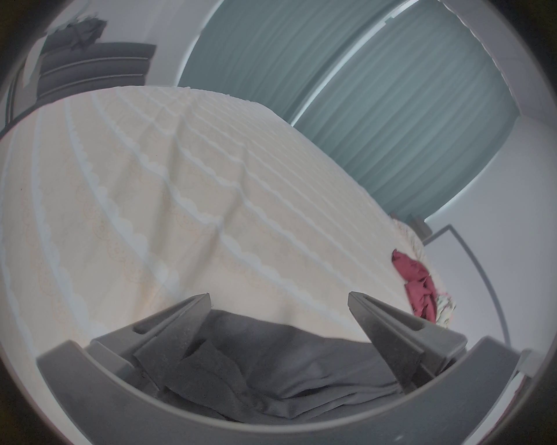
I want to know how far point x=173, y=143 is from point x=392, y=137. Measure in centimeters. Just the number. 165.1
Is point x=328, y=237 nearer to the point the photo was taken from than point x=235, y=204? No.
What's the depth to point x=190, y=320? Measure in centimeters. Just the number. 6.7
